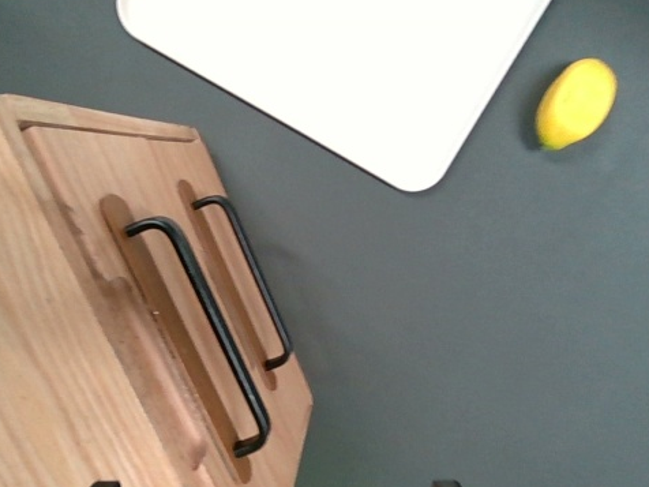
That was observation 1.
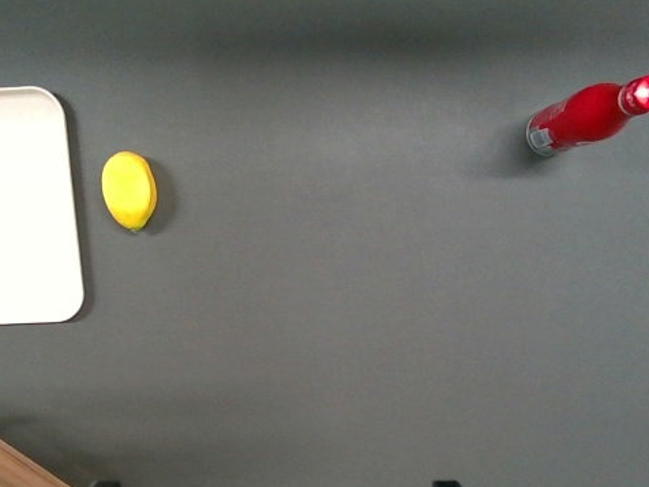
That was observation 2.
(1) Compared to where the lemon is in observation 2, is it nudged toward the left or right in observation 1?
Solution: right
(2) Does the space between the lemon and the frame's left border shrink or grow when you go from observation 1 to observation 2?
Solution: shrink
